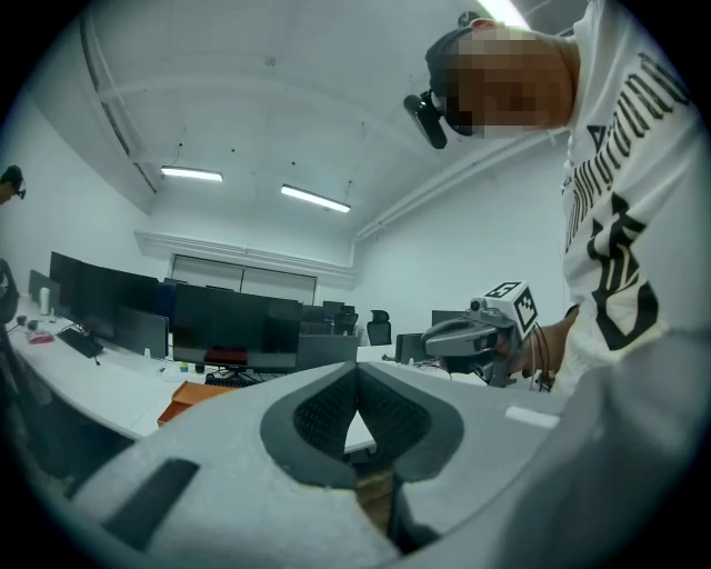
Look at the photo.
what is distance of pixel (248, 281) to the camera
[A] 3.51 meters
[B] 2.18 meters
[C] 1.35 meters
A
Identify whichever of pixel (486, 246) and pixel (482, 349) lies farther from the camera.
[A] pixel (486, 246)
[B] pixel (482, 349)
A
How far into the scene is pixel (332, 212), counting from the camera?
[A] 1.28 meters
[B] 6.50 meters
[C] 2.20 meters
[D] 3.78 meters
D
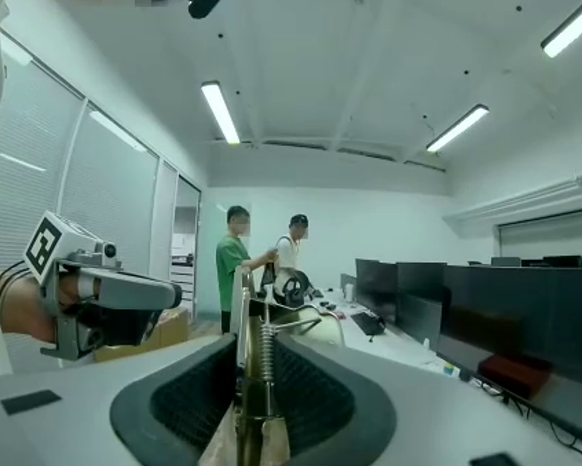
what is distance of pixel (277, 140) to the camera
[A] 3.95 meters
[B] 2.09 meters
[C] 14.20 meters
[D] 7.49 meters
A
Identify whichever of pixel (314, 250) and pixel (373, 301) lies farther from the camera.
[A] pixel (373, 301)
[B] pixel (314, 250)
B
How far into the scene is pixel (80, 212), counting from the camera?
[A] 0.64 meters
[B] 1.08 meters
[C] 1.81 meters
B
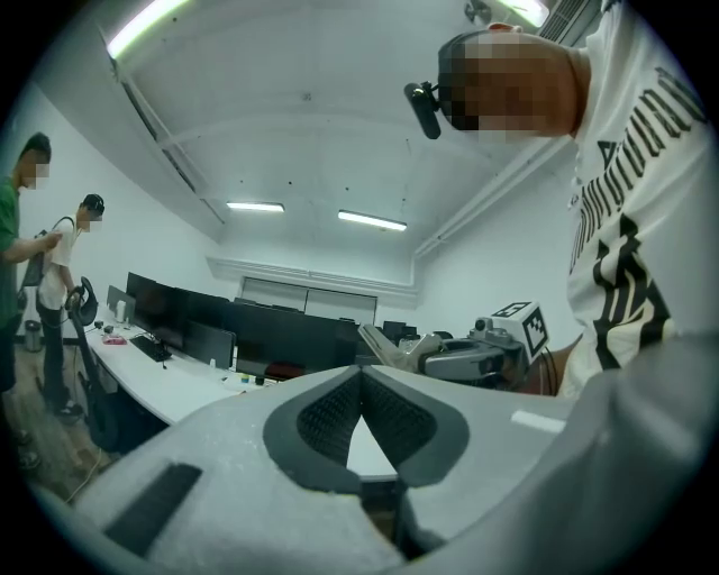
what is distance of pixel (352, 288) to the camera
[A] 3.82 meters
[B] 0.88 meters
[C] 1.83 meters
A
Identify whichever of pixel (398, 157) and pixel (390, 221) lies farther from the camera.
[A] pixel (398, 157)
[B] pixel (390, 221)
B
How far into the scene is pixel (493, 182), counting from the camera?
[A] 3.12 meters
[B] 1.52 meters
B
